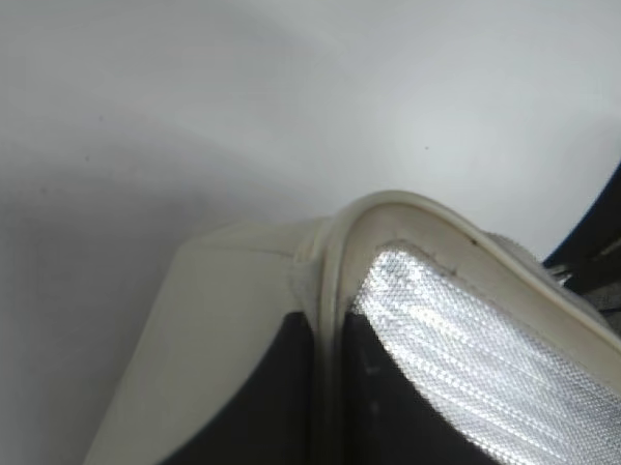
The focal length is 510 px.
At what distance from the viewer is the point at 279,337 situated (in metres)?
0.104

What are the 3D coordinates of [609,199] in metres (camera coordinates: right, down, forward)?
(0.211, -0.024, 0.362)

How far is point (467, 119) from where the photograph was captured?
1.070ft

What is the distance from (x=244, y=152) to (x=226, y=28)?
0.070 meters

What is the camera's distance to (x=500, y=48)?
0.342m

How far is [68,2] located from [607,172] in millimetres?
357

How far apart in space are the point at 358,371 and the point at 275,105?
0.216m

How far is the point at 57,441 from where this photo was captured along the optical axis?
23.1 centimetres

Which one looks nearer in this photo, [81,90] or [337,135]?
[81,90]

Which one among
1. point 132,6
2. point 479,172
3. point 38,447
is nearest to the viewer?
point 38,447

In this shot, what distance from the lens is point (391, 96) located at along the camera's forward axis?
0.309 metres

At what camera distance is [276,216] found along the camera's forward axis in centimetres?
27.5

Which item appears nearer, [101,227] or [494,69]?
[101,227]

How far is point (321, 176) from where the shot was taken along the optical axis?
28.7 cm

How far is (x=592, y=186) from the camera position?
14.08 inches

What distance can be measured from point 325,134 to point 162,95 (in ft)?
0.298

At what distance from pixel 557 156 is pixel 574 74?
67mm

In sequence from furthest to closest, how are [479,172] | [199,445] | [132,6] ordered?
[479,172] > [132,6] > [199,445]

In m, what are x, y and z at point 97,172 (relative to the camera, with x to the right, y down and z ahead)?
(-0.103, -0.029, 0.248)

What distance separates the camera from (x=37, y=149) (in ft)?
0.789

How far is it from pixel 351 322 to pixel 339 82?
21.6 centimetres

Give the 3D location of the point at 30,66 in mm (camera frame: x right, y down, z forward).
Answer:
(-133, -79, 243)

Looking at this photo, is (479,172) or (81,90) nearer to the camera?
(81,90)
